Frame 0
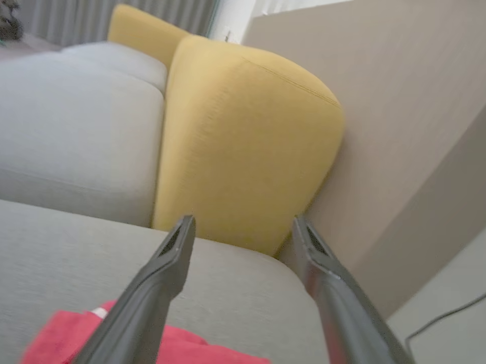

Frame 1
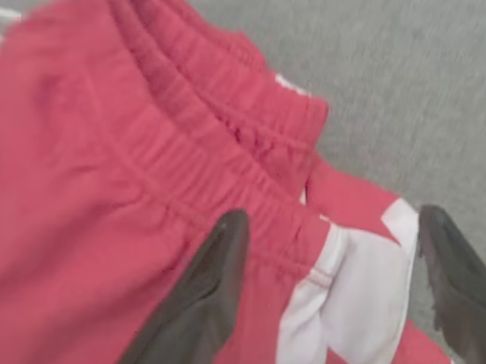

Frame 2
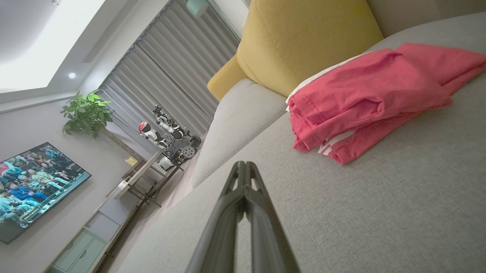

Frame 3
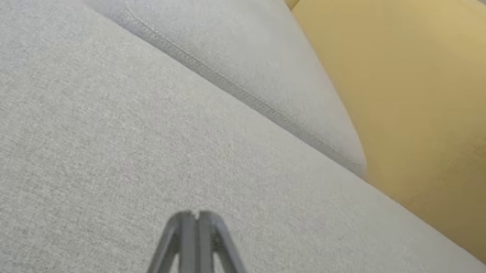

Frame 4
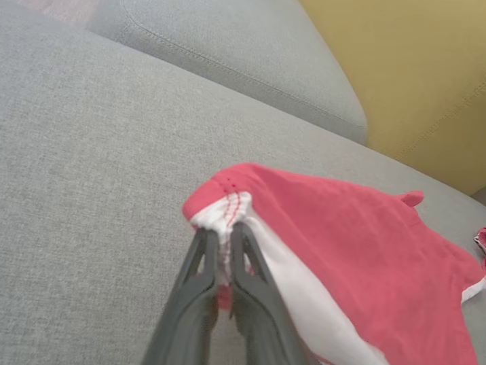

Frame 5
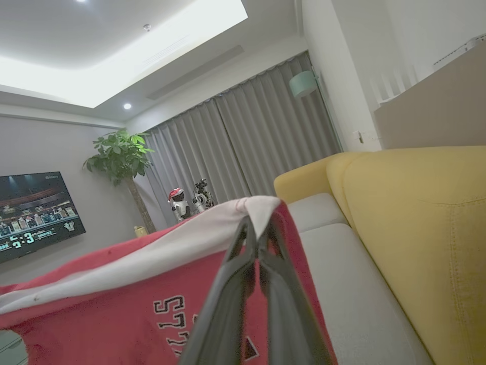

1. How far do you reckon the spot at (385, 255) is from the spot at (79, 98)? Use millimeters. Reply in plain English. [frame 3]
The spot at (385, 255) and the spot at (79, 98) are 324 mm apart.
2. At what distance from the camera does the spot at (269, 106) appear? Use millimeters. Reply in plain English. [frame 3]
In camera coordinates, the spot at (269, 106) has a depth of 755 mm.
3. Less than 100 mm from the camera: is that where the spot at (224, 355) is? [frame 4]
No
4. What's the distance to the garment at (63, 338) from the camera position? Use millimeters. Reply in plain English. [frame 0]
The estimated depth of the garment at (63, 338) from the camera is 195 mm.
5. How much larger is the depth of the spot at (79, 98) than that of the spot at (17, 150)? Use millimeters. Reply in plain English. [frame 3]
Along the optical axis, the spot at (79, 98) is offset behind the spot at (17, 150) by 73 mm.
